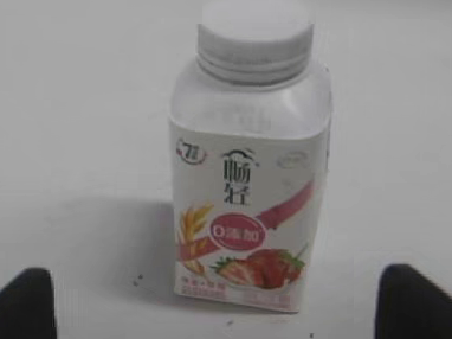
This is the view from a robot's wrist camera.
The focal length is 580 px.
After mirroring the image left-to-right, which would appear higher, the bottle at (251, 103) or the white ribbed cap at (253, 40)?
the white ribbed cap
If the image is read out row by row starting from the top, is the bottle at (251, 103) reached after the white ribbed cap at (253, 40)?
yes
